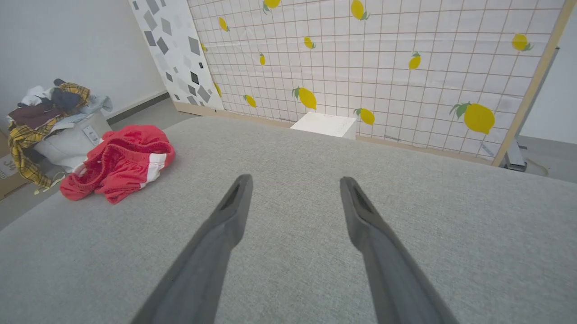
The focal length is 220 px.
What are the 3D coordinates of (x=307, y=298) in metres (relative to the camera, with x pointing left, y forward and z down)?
(-0.015, 0.177, 0.109)

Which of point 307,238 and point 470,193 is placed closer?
point 307,238

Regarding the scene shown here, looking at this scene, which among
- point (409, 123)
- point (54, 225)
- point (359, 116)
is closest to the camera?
point (54, 225)

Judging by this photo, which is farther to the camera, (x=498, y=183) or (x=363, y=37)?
(x=363, y=37)

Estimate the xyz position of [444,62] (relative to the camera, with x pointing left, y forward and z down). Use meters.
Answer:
(-0.438, 0.615, -0.278)

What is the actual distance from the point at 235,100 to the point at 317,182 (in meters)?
1.047

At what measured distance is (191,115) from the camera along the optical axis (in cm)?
153.6

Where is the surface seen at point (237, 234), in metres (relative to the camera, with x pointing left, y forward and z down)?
(0.020, 0.087, 0.028)

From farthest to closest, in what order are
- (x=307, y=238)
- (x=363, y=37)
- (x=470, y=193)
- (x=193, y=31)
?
(x=193, y=31)
(x=363, y=37)
(x=470, y=193)
(x=307, y=238)

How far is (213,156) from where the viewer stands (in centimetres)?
37.6

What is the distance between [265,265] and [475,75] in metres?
0.734

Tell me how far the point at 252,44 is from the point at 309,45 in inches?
10.85

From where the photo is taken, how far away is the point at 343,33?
721 mm

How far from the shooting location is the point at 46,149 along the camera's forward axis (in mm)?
1084

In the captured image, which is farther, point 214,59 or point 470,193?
point 214,59

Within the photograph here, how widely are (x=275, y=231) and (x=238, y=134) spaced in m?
0.257

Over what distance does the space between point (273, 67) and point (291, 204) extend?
0.829 metres

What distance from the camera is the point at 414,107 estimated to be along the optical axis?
0.728 metres

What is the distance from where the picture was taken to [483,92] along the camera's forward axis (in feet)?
1.973

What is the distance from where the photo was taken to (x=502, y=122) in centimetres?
61.3

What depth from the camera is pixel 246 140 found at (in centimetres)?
40.9

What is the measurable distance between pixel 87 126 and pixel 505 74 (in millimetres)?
1729

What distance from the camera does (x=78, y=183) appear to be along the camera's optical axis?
12.70 inches
